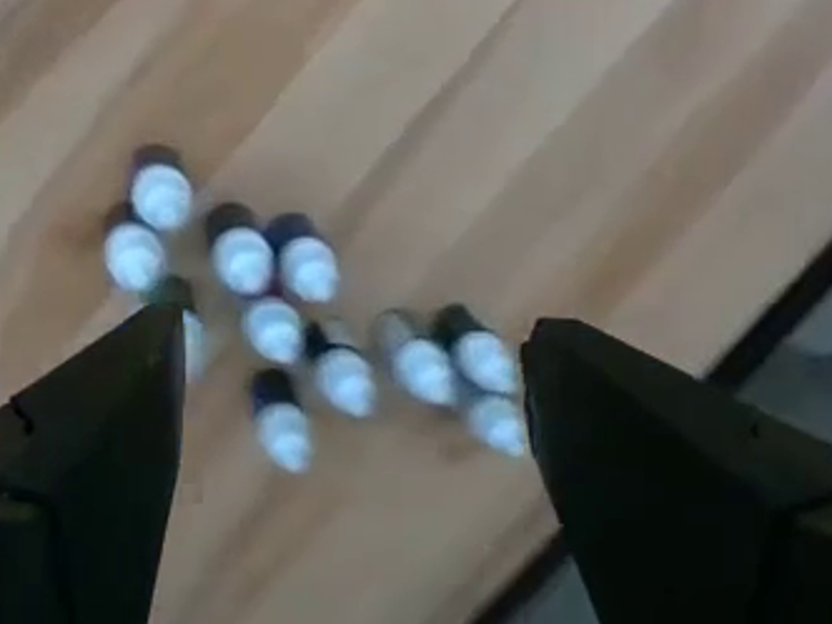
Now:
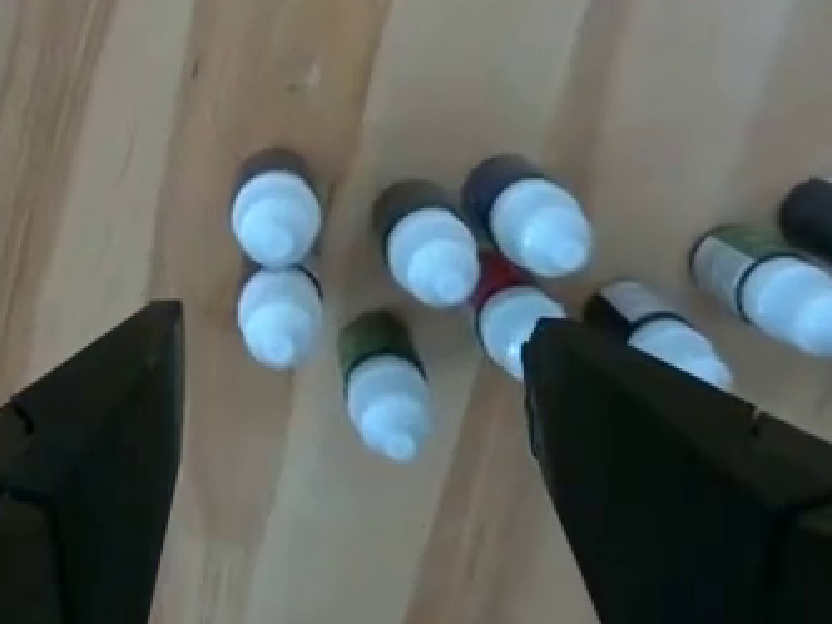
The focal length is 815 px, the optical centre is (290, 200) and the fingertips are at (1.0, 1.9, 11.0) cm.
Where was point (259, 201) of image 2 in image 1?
[162, 184]
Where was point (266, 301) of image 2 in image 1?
[136, 246]
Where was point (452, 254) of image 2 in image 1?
[258, 264]
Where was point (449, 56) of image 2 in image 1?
[300, 140]
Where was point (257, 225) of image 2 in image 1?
[151, 198]
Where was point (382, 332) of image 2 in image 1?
[182, 291]
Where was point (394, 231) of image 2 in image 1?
[224, 234]
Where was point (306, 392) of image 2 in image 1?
[113, 311]
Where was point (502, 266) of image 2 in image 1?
[277, 283]
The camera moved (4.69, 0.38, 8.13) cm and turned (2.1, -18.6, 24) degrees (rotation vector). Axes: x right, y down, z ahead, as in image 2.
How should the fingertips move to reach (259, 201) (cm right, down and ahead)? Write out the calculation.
Same point in image 1: (162, 184)
Lens distortion: small
Without the rotation = (162, 184) rotated by (-2.1, 18.6, -24) degrees = (432, 212)
Disparity in x = 432 - 259 = 173 px
Pixels from centre = 432 - 290 = 142 px
Depth = (focal length * move right - pixels from centre * move ahead) / disparity = (815 * 4.69 - 142 * 8.13) / 173 = (3822.35 - 1154.46) / 173 = 2667.89 / 173 = 15.4 cm
Right of the camera = (x - centre x) * depth / focal length = (259 - 290) * 15.4 / 815 = -0.6 cm
Down from the camera = (y - centre y) * depth / focal length = (201 - 200) * 15.4 / 815 = 0.0 cm
From the fingertips = (right, down, depth) - fingertips = (-0.6, 0.0, 15.4) - (1.0, 1.9, 11.0) = (-1.6, -1.9, 4.4) cm
Is that point where the fingertips would close? no
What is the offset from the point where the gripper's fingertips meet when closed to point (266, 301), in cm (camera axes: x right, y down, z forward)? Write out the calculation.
Same point in image 1: (136, 246)
Lens distortion: small
Without the rotation = (136, 246) rotated by (-2.1, 18.6, -24) degrees = (434, 279)
Disparity in x = 434 - 266 = 168 px
Pixels from centre = 434 - 290 = 144 px
Depth = (focal length * move right - pixels from centre * move ahead) / disparity = (815 * 4.69 - 144 * 8.13) / 168 = (3822.35 - 1170.72) / 168 = 2651.63 / 168 = 15.8 cm
Right of the camera = (x - centre x) * depth / focal length = (266 - 290) * 15.8 / 815 = -0.5 cm
Down from the camera = (y - centre y) * depth / focal length = (301 - 200) * 15.8 / 815 = 2.0 cm
From the fingertips = (right, down, depth) - fingertips = (-0.5, 2.0, 15.8) - (1.0, 1.9, 11.0) = (-1.5, 0.1, 4.8) cm
Is that point where the fingertips would close? no
